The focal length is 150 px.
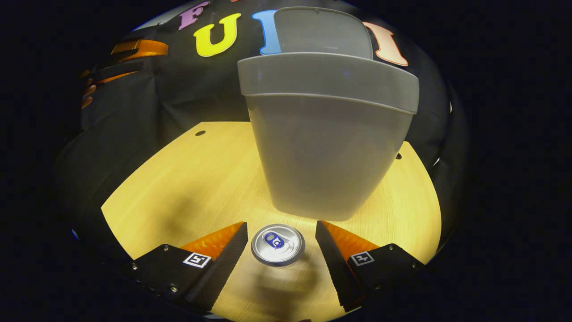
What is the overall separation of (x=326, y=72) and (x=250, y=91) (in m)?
0.065

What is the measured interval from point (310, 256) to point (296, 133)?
0.222 meters

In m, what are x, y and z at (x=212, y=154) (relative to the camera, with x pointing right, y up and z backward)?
(-0.227, 0.038, -0.425)

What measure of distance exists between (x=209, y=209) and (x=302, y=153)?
0.828 feet

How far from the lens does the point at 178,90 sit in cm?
49.4

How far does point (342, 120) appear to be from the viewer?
0.334 feet

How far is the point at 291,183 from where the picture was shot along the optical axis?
182 millimetres

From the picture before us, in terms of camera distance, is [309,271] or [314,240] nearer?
[309,271]

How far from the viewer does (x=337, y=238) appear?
10.5 cm

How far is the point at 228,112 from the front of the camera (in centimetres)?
57.6

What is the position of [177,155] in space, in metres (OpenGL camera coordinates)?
(-0.394, 0.038, -0.432)

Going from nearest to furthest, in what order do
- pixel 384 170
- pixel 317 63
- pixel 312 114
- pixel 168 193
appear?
pixel 317 63 → pixel 312 114 → pixel 384 170 → pixel 168 193

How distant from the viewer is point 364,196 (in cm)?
17.1

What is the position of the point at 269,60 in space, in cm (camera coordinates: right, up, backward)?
(-0.9, 8.8, -8.0)

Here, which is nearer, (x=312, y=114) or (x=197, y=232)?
(x=312, y=114)

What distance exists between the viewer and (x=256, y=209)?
27.3 centimetres

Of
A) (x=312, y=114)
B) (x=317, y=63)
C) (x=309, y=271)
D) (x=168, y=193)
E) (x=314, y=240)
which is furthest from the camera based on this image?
(x=168, y=193)

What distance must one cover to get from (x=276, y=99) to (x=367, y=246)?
155mm

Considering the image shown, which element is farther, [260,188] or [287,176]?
[260,188]

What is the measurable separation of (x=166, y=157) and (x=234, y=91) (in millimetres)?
410

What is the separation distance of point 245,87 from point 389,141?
140mm

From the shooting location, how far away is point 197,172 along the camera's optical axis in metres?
0.359

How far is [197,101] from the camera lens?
546mm
